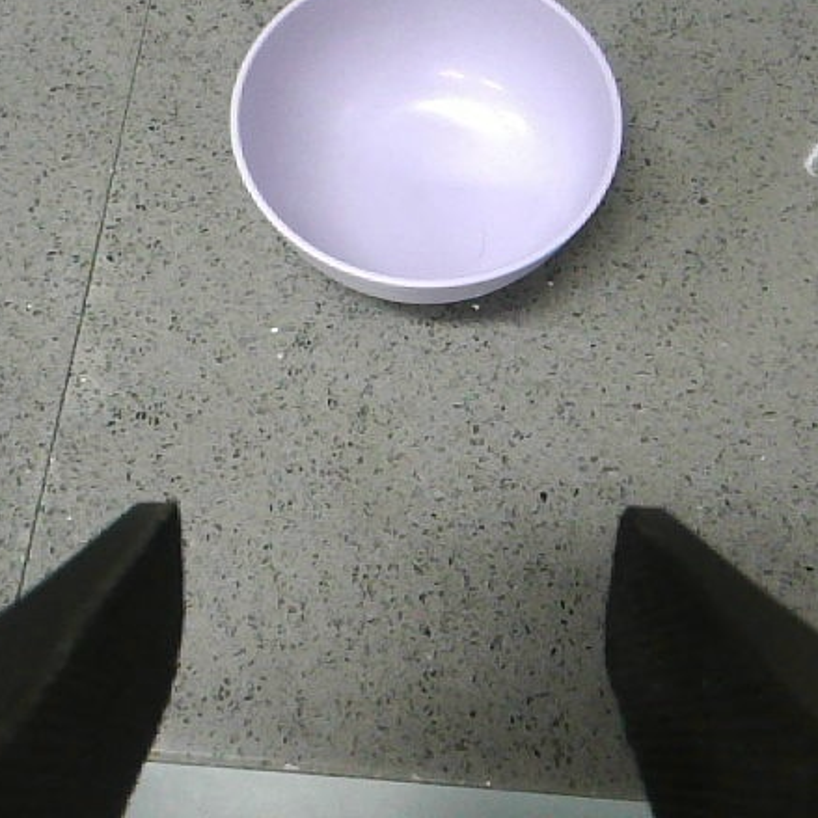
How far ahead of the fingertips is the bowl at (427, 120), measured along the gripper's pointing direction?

Approx. 26.9 centimeters.

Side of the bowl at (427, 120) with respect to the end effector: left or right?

Right, no doubt.

